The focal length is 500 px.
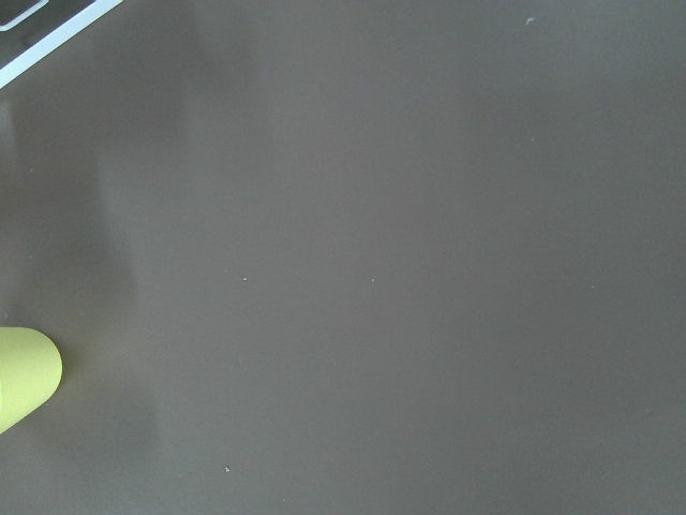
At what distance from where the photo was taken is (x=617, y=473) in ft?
1.158

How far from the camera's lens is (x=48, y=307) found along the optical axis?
0.346m

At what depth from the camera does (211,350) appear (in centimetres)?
34.8

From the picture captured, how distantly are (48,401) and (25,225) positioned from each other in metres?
0.124

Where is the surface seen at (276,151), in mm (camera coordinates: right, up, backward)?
(-47, 76, -350)

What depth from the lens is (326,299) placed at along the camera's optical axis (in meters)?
0.350

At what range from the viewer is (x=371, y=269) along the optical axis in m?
0.351

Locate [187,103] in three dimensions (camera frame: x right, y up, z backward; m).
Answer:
(-0.110, 0.110, -0.350)

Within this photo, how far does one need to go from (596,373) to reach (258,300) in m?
0.244

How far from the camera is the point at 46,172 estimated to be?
1.140ft

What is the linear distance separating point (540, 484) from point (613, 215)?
0.198 metres

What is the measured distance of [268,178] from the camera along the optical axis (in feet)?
1.149

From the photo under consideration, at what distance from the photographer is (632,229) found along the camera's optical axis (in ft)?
1.163

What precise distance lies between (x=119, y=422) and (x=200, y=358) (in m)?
0.071

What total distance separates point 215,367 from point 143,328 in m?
0.057

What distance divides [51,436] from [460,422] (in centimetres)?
28.5

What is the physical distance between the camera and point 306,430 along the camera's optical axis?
1.144ft

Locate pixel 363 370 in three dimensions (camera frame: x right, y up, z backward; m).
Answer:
(0.014, -0.077, -0.350)
